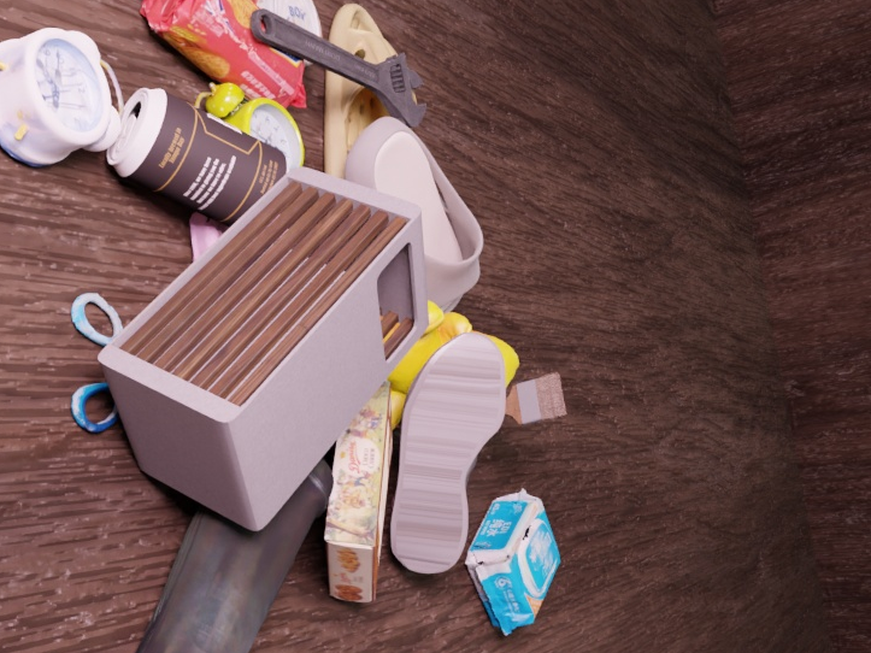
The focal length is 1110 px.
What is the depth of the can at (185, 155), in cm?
84.2
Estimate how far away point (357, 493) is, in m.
0.91
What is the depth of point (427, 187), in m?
1.05
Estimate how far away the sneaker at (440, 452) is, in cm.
104.0
